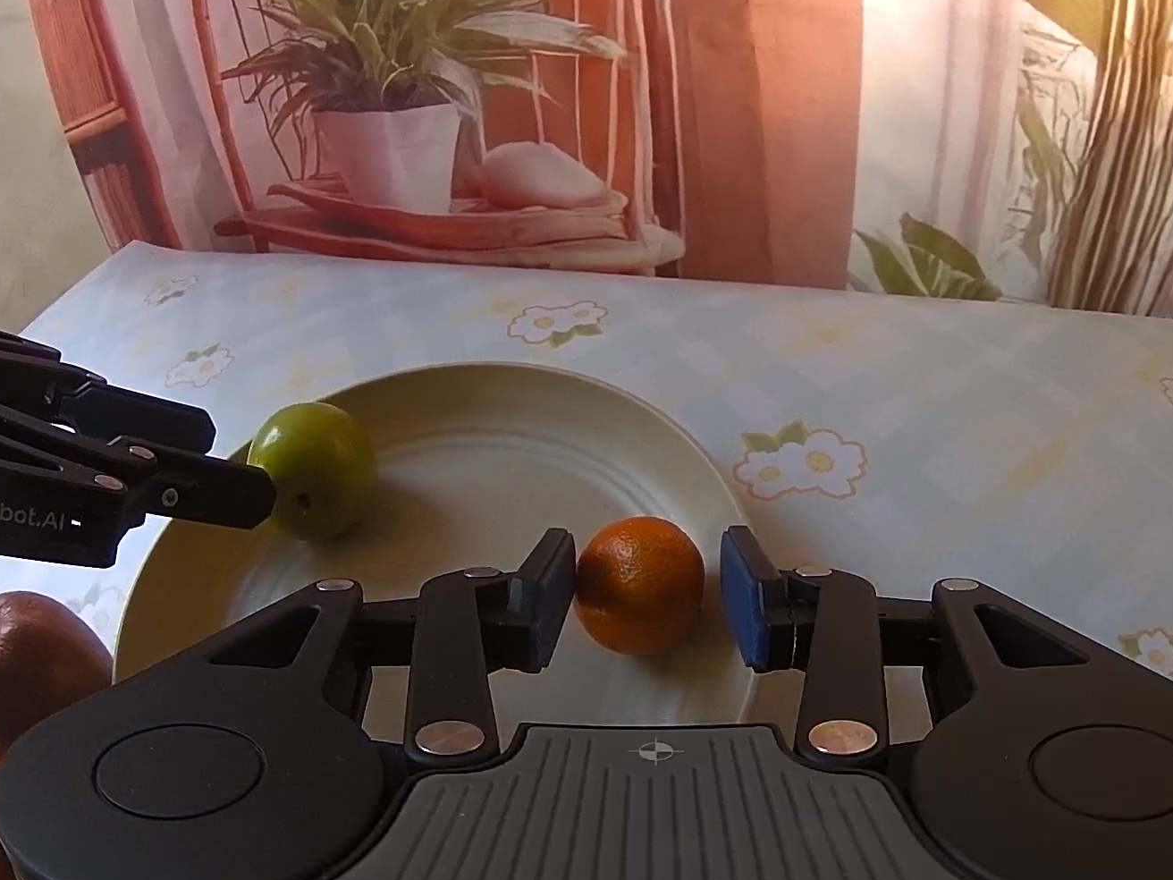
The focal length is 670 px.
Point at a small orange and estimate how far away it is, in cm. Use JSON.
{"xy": [641, 573], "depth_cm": 15.4}
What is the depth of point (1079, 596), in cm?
16.9
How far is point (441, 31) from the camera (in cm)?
36.9
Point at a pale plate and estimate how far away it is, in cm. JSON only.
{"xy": [492, 452], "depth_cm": 22.9}
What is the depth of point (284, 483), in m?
0.185
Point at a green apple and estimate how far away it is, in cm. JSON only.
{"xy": [318, 456], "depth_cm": 19.0}
